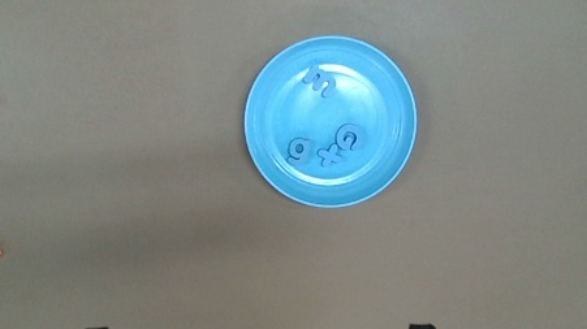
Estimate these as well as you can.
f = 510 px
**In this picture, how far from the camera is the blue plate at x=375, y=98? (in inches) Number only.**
23

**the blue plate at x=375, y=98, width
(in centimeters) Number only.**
20

